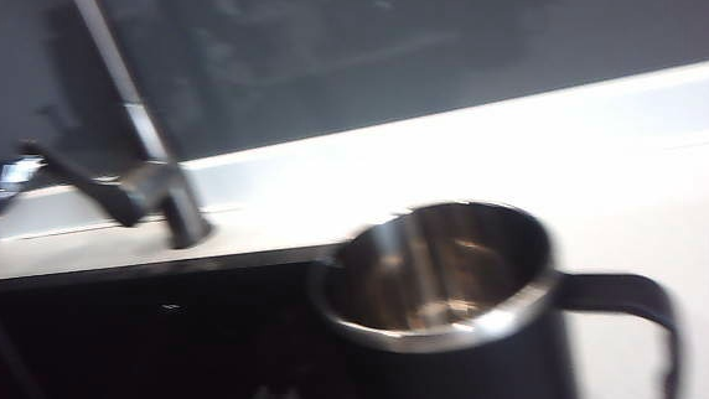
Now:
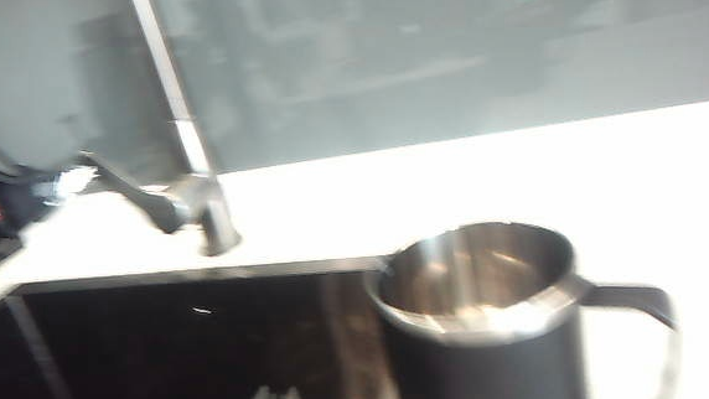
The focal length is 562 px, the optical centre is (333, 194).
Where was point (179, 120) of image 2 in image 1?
[128, 103]
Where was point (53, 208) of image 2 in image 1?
[2, 202]
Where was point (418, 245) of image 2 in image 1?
[369, 234]
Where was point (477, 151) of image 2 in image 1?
[454, 128]
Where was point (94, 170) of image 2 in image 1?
[40, 159]
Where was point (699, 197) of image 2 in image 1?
[690, 170]
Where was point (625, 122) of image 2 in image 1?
[609, 91]
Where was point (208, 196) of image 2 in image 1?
[169, 184]
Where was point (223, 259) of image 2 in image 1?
[191, 251]
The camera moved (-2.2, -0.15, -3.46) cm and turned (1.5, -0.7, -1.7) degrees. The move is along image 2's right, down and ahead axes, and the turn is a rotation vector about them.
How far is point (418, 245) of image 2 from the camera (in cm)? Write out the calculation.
Same point in image 1: (369, 234)
Lens distortion: small
With the camera's turn undone = (369, 234) rotated by (-1.5, 0.7, 1.7) degrees = (375, 250)
Shift in x = 375 - 418 = -43 px
Pixels from centre = 375 - 333 = 42 px
Depth = (focal length * move right - pixels from centre * move ahead) / shift = (562 * (-2.2) - 42 * (-3.46)) / (-43) = (-1236.4 - (-145.32)) / (-43) = -1091.08 / (-43) = 25.4 cm
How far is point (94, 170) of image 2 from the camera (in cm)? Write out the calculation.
Same point in image 1: (40, 159)
Lens distortion: small
With the camera's turn undone = (40, 159) rotated by (-1.5, 0.7, 1.7) degrees = (50, 165)
Shift in x = 50 - 94 = -44 px
Pixels from centre = 50 - 333 = -283 px
Depth = (focal length * move right - pixels from centre * move ahead) / shift = (562 * (-2.2) - (-283) * (-3.46)) / (-44) = (-1236.4 - 979.18) / (-44) = -2215.58 / (-44) = 50.4 cm
